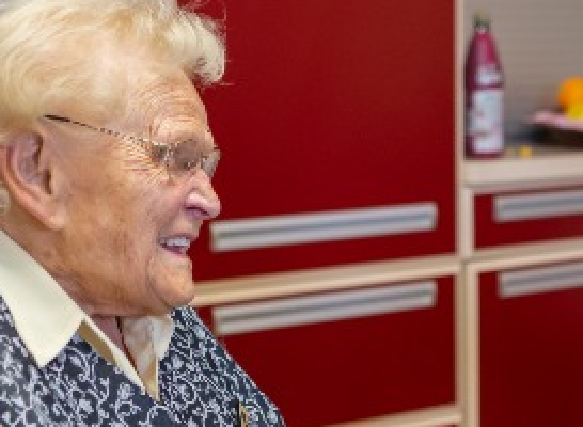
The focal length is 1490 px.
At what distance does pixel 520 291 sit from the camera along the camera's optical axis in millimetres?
3058

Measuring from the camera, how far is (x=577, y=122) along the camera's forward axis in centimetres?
315

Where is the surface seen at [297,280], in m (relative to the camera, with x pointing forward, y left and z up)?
(2.78, -0.01, -0.12)

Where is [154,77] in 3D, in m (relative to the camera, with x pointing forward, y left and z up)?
(1.36, 0.12, 0.12)

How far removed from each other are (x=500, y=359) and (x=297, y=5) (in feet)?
2.85

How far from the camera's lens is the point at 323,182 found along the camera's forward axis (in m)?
2.79

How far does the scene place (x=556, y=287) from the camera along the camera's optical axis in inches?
122

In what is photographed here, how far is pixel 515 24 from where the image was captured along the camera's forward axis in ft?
10.6

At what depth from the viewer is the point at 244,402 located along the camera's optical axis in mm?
1470

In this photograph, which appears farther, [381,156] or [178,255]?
[381,156]

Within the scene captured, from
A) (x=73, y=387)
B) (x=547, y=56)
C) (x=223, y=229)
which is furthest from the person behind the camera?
(x=547, y=56)

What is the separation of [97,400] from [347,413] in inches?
65.5

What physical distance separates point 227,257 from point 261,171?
0.17m

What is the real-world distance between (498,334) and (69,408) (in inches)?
76.1

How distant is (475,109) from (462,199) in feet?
0.66

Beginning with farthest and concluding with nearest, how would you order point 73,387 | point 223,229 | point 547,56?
1. point 547,56
2. point 223,229
3. point 73,387

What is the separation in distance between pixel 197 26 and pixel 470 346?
171 centimetres

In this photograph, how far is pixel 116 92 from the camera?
134 centimetres

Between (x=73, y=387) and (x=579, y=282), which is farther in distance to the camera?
(x=579, y=282)

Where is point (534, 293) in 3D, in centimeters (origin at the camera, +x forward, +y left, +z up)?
(308, -51, -17)

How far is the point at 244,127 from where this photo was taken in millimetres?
2688

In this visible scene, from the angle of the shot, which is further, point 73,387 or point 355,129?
point 355,129

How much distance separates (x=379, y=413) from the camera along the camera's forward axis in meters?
2.92
